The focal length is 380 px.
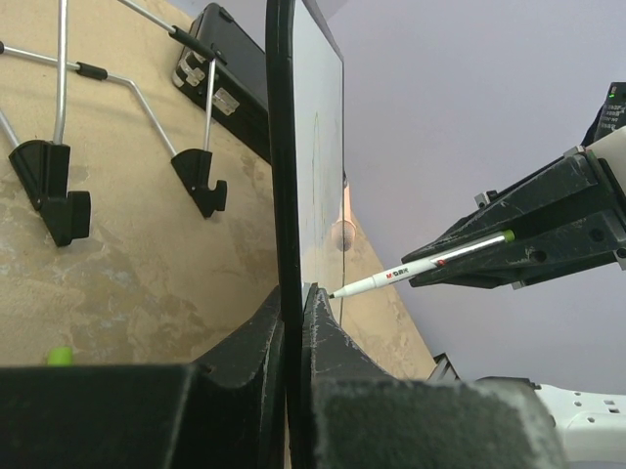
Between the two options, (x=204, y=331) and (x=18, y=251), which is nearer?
(x=18, y=251)

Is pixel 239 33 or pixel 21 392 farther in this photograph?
pixel 239 33

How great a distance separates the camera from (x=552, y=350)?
64.5 cm

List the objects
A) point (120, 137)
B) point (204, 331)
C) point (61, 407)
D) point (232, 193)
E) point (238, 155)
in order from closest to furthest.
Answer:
point (61, 407)
point (204, 331)
point (120, 137)
point (232, 193)
point (238, 155)

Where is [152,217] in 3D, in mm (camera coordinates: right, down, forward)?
(-146, -18, 331)

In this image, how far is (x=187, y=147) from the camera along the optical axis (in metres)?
0.429

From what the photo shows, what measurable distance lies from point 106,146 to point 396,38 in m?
0.630

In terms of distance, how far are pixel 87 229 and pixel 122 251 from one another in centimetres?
3.9

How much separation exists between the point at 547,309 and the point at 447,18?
0.559m

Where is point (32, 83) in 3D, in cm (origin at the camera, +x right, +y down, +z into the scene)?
(-23.1, -12.4, 30.4)

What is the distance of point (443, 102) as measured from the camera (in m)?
0.716

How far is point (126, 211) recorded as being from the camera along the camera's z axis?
1.020ft

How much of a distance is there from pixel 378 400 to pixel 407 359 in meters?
0.609

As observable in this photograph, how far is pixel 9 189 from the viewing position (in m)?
0.245

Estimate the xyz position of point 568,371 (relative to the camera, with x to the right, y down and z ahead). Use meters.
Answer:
(0.420, 0.226, 0.635)

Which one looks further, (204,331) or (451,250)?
(204,331)

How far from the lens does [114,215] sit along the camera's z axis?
300 mm

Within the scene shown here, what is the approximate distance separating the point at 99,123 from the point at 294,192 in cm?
31.9

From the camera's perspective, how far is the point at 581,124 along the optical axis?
2.006ft

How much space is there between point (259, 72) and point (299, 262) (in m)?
0.531

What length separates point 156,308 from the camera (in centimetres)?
28.5

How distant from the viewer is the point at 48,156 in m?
0.241

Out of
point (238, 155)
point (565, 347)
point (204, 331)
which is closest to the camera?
point (204, 331)
